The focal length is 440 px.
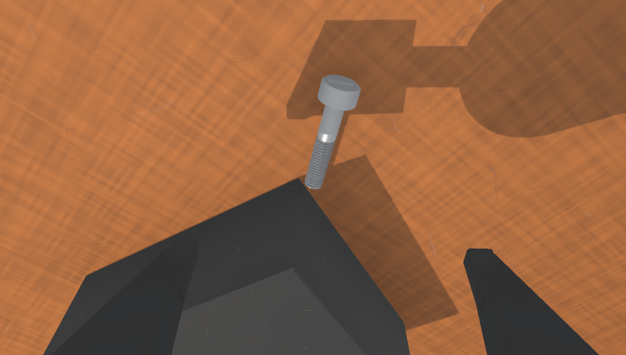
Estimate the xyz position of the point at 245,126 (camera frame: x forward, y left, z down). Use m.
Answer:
(0.185, 0.028, -0.021)

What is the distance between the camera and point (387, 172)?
0.198 m

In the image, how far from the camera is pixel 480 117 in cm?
18.2

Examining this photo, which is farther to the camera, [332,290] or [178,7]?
[332,290]

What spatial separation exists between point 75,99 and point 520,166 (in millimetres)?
191

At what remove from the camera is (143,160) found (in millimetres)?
195

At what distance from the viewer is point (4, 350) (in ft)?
0.926

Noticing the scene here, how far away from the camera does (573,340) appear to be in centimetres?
10.3

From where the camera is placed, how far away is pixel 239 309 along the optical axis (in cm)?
16.9

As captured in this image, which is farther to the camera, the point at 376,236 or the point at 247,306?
the point at 376,236

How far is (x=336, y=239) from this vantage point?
0.212 metres

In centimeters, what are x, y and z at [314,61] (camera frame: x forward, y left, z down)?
(16.8, -0.1, -4.4)

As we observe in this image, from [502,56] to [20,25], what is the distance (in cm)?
17.8

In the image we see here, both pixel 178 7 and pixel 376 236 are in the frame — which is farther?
pixel 376 236

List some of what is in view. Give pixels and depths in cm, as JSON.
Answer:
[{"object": "box", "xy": [263, 290], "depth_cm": 16.2}, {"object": "bolt", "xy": [335, 101], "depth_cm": 16.1}]

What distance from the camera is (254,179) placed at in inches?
7.90

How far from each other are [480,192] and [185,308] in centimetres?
13.9

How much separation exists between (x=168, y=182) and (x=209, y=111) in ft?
0.142
